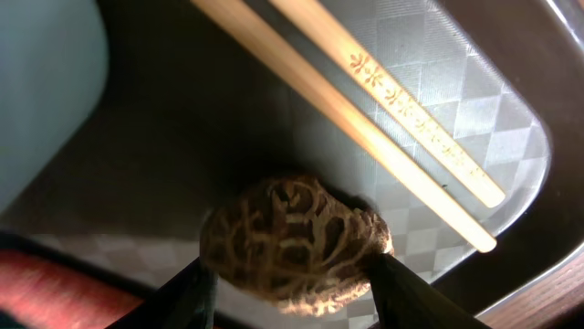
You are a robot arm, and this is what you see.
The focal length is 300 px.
What's the fingertip-to-target distance if the target is the light-blue cup, in millimetres?
88
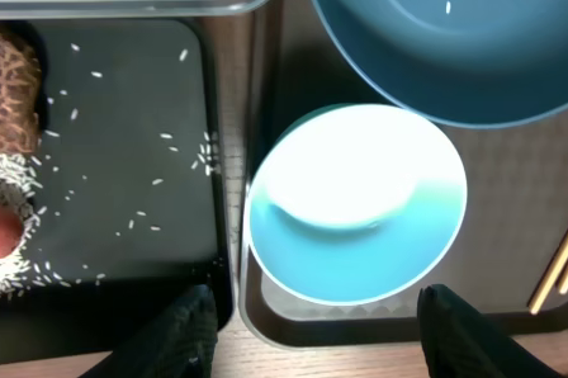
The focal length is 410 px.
What's the fingertip-to-target distance if the target is the light-blue cup, in millimetres?
171
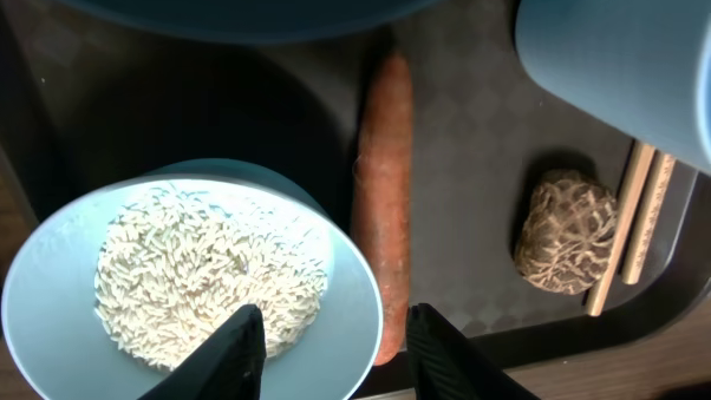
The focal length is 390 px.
What's the fingertip-to-target distance if the target is the rice, in millimetres?
78
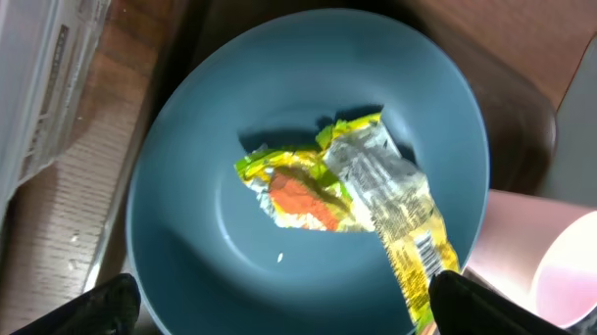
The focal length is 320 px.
What's the fingertip-to-target distance if the target is the light-blue bowl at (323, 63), in millimetres?
128
